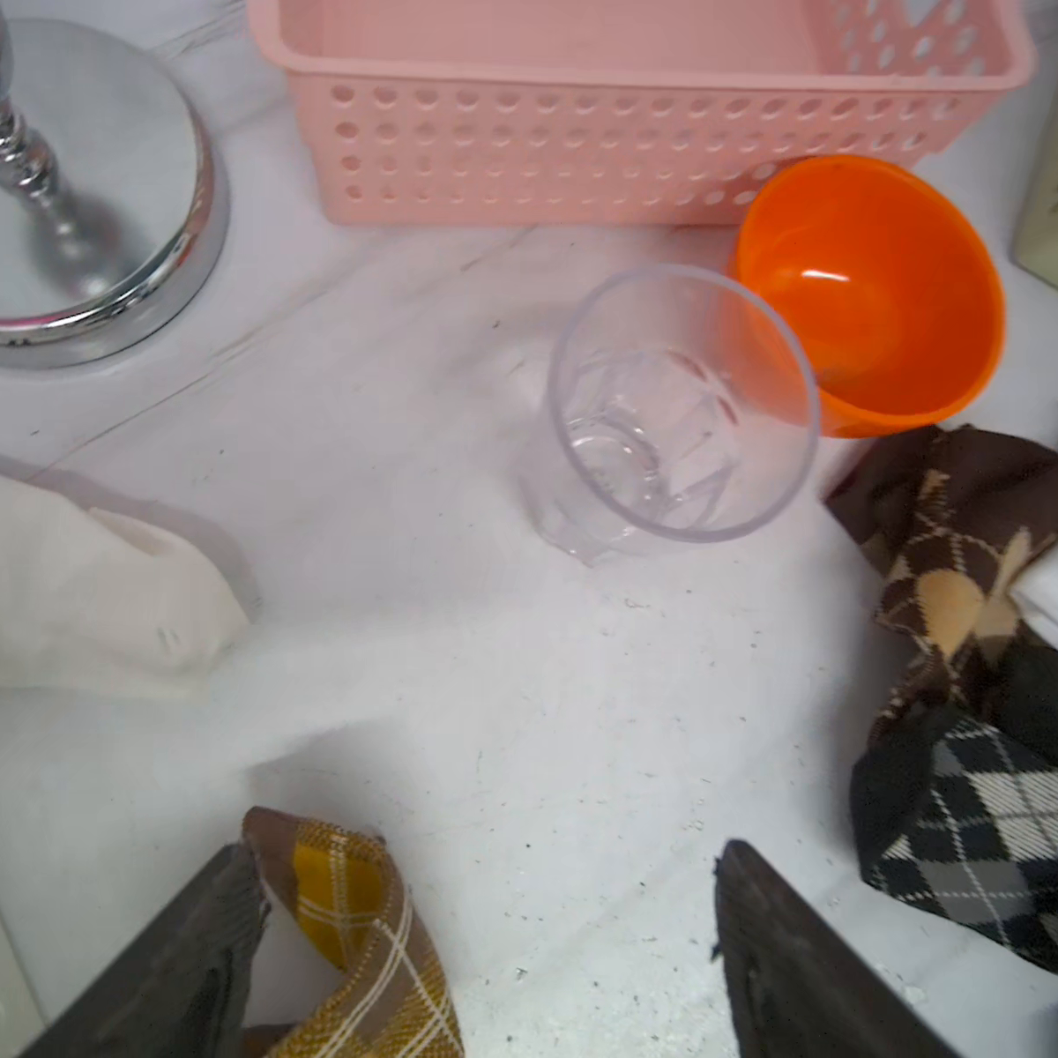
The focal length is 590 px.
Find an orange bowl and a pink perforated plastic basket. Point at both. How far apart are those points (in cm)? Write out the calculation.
Orange bowl: pixel (861, 255), depth ~ 26.1 cm
Pink perforated plastic basket: pixel (479, 112), depth ~ 21.8 cm
Gap in the image plane ~ 17.2 cm
Depth gap = 26.1 - 21.8 = 4.3 cm
Distance = sqrt(gap in the image plane**2 + depth gap**2) = sqrt(17.2**2 + 4.3**2) = 17.7 cm
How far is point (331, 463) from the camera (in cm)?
24.8
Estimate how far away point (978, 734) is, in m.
0.223
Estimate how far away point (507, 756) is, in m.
0.232
